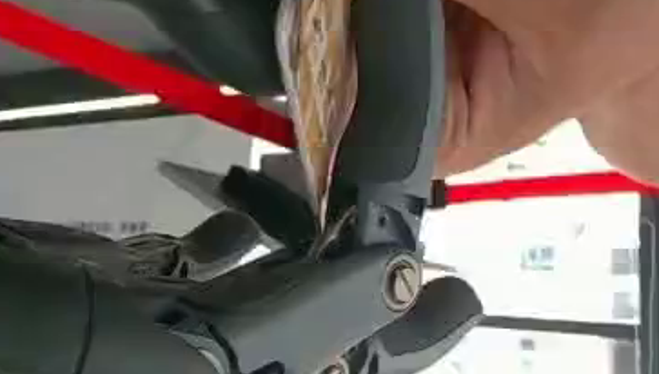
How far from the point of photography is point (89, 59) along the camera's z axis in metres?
1.000

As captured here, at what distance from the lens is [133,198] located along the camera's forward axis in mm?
3435

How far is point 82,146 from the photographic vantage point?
3.570 meters

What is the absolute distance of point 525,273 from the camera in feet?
11.566

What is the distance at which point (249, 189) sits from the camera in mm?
1220

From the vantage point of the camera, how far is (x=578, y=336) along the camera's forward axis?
3.389 m

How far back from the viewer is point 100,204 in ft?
11.455

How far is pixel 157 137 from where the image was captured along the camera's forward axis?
3.430m
